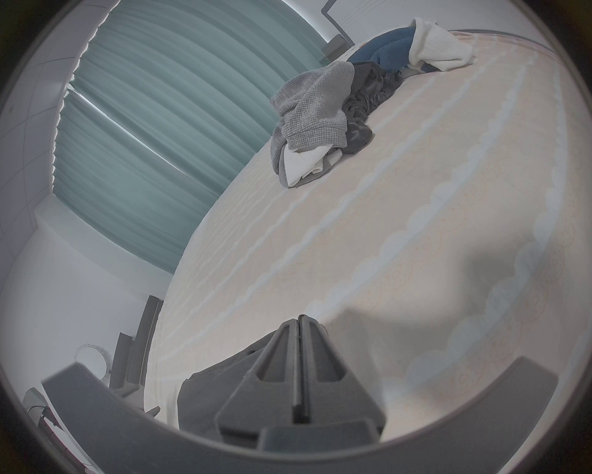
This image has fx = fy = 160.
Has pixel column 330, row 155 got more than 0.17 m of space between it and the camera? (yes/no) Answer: Yes.
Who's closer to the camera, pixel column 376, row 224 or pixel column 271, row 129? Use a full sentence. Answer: Weighing pixel column 376, row 224 against pixel column 271, row 129 for camera distance, the nearer is pixel column 376, row 224.
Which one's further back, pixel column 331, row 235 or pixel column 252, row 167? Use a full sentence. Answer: Of the two, pixel column 331, row 235 and pixel column 252, row 167, the farther is pixel column 252, row 167.
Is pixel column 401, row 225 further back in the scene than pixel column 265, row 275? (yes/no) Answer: No.
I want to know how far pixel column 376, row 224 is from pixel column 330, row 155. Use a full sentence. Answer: distance from pixel column 376, row 224 to pixel column 330, row 155 is roughly 0.138 m
